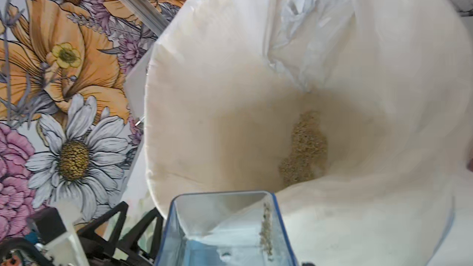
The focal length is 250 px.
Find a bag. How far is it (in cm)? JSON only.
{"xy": [324, 31], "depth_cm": 27.0}
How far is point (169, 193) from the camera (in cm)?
22.2
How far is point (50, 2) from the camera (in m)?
0.550
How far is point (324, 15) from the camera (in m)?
0.256
